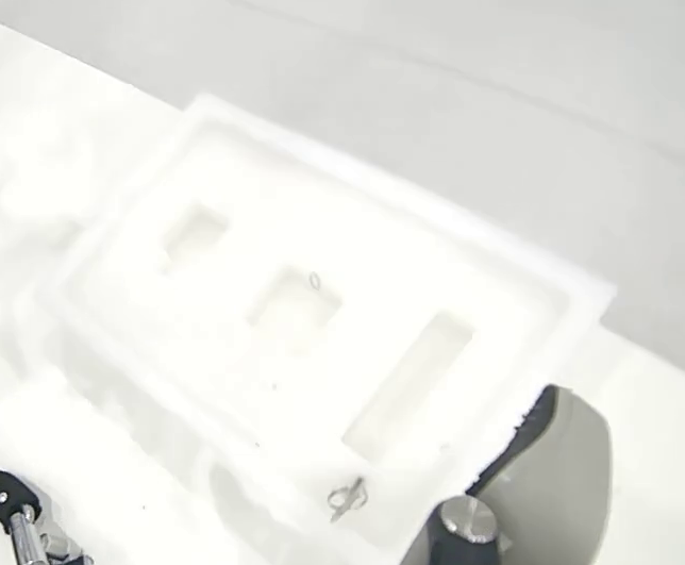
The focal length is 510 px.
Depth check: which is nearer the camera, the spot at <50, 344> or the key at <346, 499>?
The key at <346, 499>

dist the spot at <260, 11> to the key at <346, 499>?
133.2 cm

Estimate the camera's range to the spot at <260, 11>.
132.6 cm

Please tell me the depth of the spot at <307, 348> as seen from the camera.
31.6 cm

